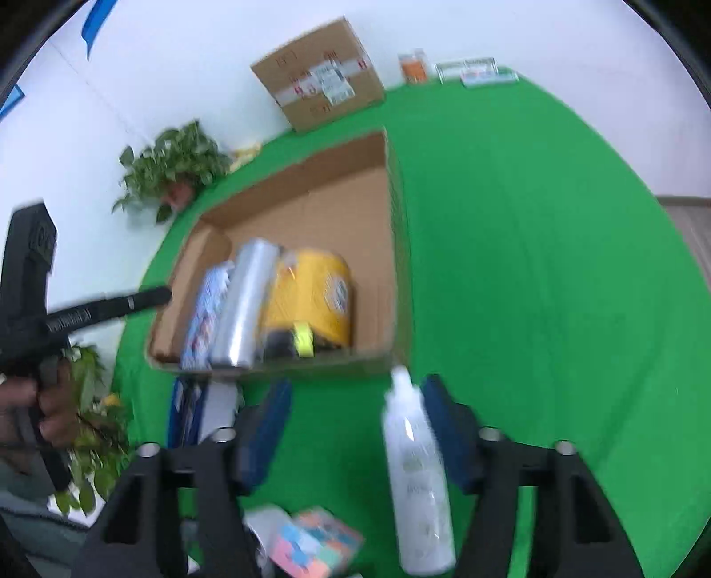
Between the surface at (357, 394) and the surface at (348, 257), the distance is 193 millimeters.
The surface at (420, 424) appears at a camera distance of 184 millimeters.
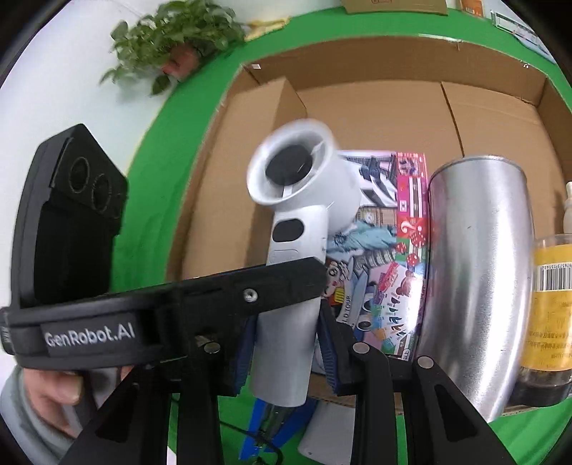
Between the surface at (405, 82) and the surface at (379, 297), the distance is 282 millimeters.
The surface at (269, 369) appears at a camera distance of 101 millimeters.
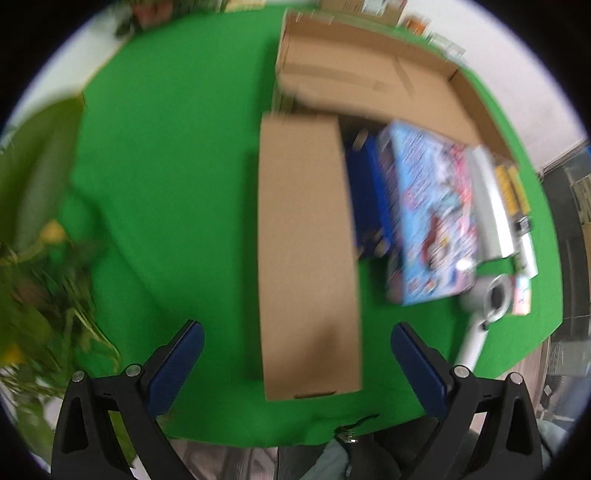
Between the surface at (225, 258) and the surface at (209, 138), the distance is 161 millimeters.
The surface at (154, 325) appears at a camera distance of 199 millimeters.
